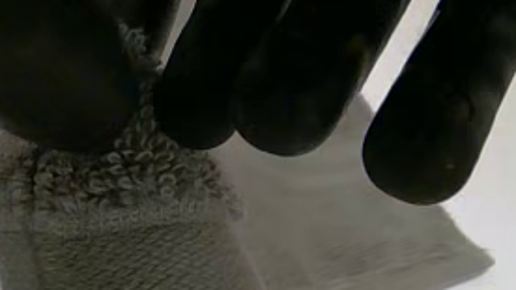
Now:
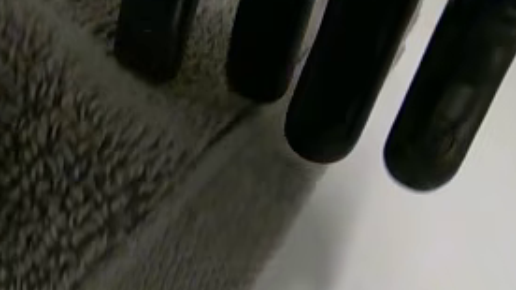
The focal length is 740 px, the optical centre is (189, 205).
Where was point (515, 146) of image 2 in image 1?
out of view
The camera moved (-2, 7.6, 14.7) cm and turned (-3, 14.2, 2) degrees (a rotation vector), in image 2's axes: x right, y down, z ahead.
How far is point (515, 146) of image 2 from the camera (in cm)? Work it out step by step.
In image 1: out of view, so can't triangulate
Depth by eye: about 31.4 cm
